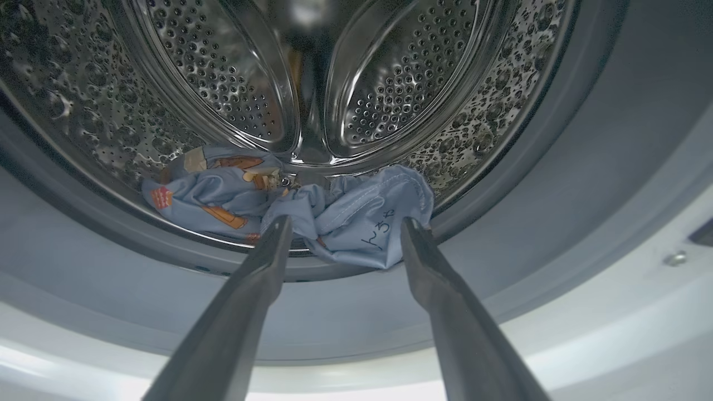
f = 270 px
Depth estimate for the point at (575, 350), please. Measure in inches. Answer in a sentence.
The distance from the camera to the point at (575, 350) is 5.8 in.
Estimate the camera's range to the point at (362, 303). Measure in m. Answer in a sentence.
The point at (362, 303) appears at a camera distance of 0.179 m.
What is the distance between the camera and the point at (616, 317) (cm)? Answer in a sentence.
Along the camera's viewing axis, the point at (616, 317) is 13.0 cm out.
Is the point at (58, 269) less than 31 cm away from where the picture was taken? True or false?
True
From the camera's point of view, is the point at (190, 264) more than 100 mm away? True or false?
True
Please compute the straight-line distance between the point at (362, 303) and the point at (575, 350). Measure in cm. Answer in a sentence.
The vector from the point at (362, 303) to the point at (575, 350) has a length of 12.4 cm.
